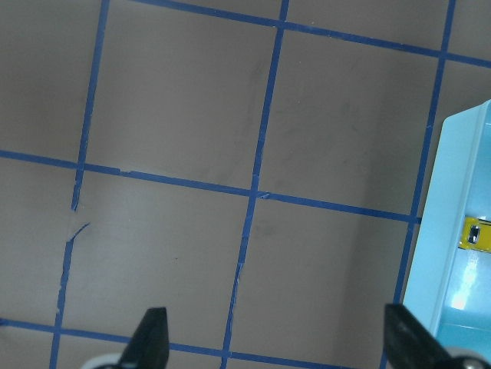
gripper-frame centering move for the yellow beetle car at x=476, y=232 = right 31 centimeters and down 4 centimeters
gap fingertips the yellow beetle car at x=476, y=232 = 45 centimeters
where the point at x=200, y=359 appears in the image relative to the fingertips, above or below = below
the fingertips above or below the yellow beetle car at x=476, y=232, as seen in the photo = below
